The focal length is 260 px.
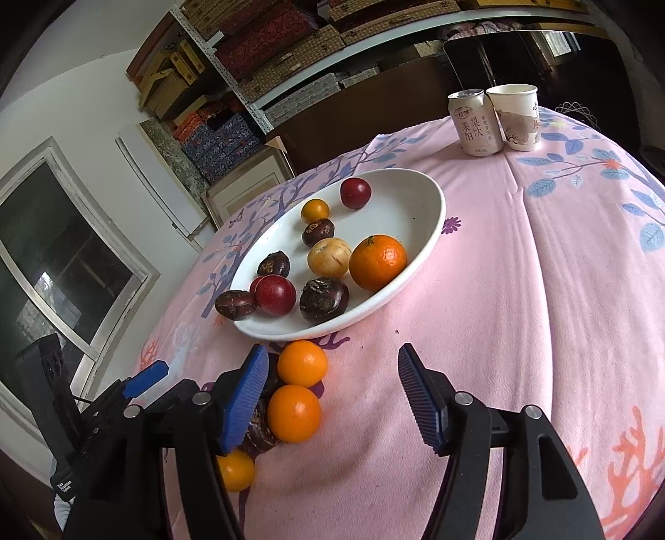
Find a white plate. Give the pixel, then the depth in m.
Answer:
(399, 195), 0.283 m

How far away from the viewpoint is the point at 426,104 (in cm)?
81.4

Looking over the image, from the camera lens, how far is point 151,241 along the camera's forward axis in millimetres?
1149

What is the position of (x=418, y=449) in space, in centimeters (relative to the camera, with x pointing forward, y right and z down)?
(11.8, 4.8, 9.4)

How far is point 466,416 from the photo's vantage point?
0.064 metres

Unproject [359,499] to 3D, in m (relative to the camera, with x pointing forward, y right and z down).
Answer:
(0.110, 0.015, 0.126)

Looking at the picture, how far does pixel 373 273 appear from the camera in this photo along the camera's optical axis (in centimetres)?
18.4

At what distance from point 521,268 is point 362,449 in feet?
0.546

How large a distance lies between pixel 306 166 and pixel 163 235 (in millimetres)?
895

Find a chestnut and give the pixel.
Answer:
(260, 432)

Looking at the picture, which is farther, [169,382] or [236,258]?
[236,258]

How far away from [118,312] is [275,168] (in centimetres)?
115.0

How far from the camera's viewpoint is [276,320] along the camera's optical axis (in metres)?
0.244

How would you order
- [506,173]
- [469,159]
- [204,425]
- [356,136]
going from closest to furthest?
1. [204,425]
2. [506,173]
3. [469,159]
4. [356,136]

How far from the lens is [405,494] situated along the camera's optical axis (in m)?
0.100

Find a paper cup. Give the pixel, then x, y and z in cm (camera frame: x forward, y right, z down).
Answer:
(518, 119), at (20.2, 22.5, -20.1)

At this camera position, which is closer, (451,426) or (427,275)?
(451,426)

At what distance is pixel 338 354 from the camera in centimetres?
19.6

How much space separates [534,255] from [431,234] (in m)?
0.087

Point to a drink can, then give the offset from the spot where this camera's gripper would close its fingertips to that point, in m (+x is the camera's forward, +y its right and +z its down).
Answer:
(474, 125), offset (0.117, 0.179, -0.240)

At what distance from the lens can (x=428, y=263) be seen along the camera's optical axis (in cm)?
20.9
